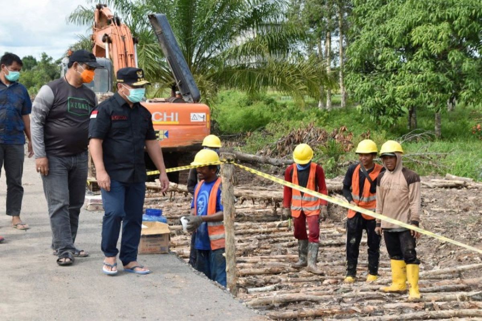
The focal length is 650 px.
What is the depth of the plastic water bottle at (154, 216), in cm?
784.4
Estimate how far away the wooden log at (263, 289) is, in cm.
703.1
